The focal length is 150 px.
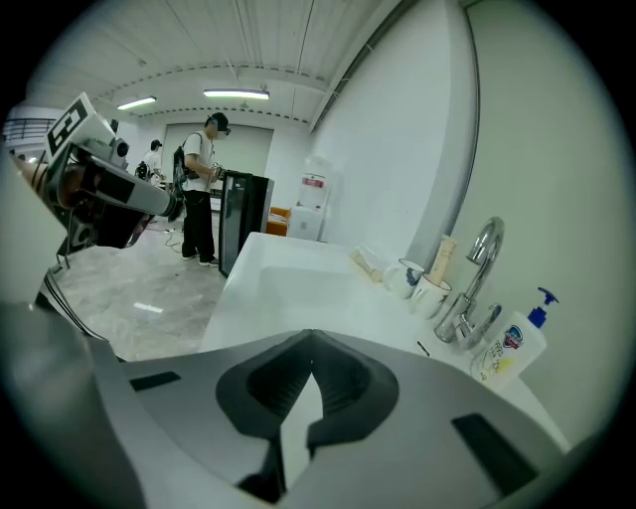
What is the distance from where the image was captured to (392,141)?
562 millimetres

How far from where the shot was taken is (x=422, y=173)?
16.19 inches

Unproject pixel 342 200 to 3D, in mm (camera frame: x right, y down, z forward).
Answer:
(193, -401, 1064)

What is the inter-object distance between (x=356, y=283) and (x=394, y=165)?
530 mm

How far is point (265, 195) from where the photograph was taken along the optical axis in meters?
1.244

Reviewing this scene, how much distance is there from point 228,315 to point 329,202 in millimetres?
1303

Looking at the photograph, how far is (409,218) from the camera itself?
463mm

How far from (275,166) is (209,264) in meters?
2.936

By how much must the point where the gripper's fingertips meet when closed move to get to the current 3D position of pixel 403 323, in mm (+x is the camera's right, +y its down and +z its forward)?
(215, 111, 202)

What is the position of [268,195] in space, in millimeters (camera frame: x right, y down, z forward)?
(-461, -577, 1373)

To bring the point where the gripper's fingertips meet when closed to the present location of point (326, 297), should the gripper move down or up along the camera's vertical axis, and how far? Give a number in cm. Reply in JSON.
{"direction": "down", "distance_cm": 5.9}

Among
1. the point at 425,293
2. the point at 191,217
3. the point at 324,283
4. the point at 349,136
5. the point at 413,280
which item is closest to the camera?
the point at 425,293

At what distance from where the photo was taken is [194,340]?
0.762 metres

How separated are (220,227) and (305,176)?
92.9 centimetres

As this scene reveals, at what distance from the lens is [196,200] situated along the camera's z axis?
1215mm

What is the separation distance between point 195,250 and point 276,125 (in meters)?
3.443

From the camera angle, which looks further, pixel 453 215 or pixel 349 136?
pixel 349 136

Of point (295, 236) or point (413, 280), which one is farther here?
point (295, 236)

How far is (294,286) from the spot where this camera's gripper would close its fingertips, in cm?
28.5

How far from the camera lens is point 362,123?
0.862 metres

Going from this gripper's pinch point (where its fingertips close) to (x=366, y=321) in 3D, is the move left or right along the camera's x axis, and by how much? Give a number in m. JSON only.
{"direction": "right", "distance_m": 0.122}

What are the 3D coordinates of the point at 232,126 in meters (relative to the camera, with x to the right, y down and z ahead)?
(-2.139, -3.254, 2.836)

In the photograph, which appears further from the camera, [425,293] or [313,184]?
[313,184]

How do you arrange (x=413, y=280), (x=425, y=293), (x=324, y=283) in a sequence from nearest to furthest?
(x=425, y=293) → (x=413, y=280) → (x=324, y=283)

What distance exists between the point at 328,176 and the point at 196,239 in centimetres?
153.0

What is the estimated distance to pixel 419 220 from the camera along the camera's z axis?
1.390ft

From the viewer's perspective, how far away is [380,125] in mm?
655
